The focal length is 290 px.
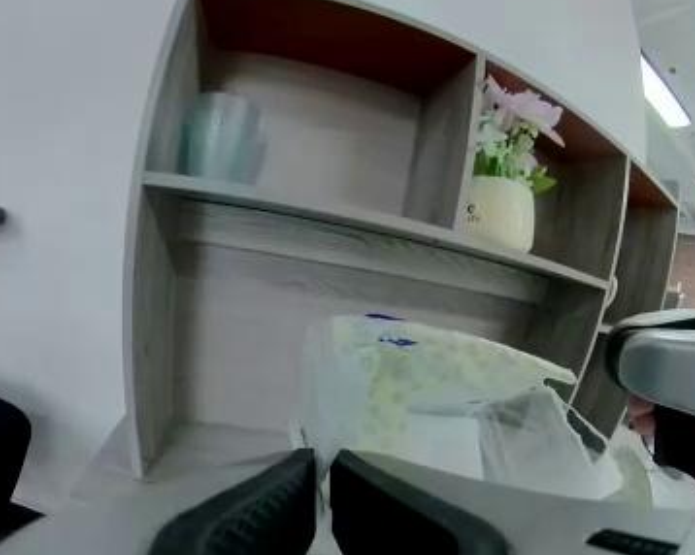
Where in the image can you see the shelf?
(358, 233)

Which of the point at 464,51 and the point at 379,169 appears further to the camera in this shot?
the point at 379,169

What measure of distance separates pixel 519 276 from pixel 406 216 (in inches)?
9.07

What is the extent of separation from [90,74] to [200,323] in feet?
1.29

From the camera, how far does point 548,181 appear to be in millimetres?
317

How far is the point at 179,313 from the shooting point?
0.36m

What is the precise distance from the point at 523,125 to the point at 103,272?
553 mm

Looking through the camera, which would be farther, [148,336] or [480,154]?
[480,154]

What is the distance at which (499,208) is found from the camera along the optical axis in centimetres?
31.5

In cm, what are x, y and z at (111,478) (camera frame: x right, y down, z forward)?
(-27.2, 23.0, 23.0)

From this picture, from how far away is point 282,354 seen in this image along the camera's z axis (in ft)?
1.32

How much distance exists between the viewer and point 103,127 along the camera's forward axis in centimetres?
29.8

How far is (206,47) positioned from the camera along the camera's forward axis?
11.44 inches

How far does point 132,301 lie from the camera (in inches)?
8.90

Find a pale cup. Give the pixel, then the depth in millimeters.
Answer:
(216, 134), 278 millimeters

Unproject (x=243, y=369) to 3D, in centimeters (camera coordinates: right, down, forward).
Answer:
(-15.0, 13.3, 39.3)

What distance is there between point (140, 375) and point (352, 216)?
26.8cm

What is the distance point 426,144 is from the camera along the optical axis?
374 millimetres

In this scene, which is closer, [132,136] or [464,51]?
[464,51]
